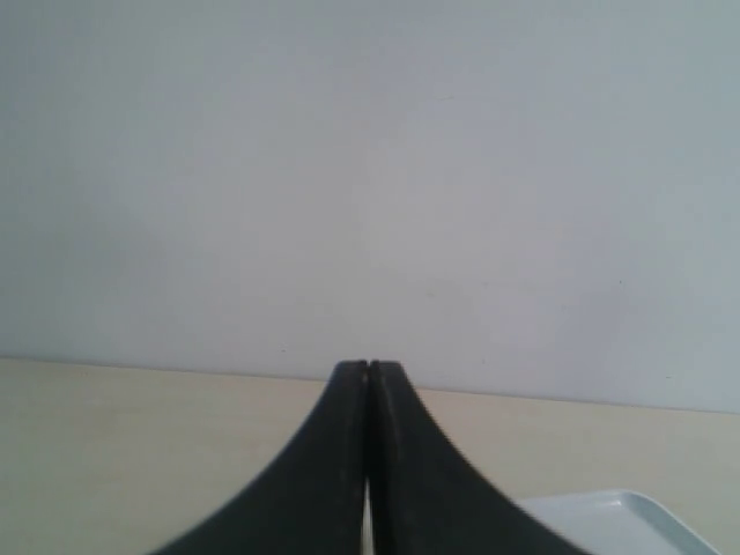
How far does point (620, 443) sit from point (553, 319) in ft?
0.50

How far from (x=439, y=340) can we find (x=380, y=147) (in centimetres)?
24.6

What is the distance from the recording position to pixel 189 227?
2.086 ft

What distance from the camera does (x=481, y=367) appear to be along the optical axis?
2.332 ft

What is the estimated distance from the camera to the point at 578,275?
67.9 centimetres

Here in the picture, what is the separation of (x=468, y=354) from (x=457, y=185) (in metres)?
0.21

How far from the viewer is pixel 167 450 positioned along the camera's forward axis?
521 millimetres

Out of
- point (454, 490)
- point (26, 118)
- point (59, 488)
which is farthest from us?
point (26, 118)

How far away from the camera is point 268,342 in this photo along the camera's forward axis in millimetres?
682

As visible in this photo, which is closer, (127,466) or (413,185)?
(127,466)

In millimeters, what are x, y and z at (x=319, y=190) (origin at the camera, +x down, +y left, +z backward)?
(-69, 53, -630)

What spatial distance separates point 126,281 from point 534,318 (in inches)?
18.96

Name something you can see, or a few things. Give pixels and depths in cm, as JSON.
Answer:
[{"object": "tray", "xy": [613, 522], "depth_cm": 49.3}]

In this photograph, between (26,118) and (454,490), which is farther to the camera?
(26,118)

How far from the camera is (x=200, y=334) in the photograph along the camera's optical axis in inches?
26.55

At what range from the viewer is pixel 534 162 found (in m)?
0.63

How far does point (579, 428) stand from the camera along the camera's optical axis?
66.2 cm

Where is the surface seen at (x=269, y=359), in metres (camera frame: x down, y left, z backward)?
(0.129, 0.118, -0.689)
